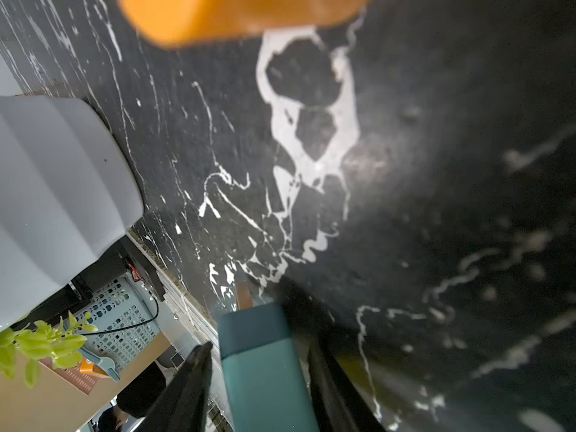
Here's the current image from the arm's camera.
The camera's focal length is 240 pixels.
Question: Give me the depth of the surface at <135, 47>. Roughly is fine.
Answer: 0.08 m

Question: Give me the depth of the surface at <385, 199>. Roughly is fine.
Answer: 0.05 m

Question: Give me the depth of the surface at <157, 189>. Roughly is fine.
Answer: 0.13 m

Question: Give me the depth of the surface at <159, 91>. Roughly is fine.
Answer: 0.08 m

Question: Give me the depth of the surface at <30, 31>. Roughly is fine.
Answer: 0.15 m

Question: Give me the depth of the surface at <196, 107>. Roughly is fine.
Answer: 0.07 m

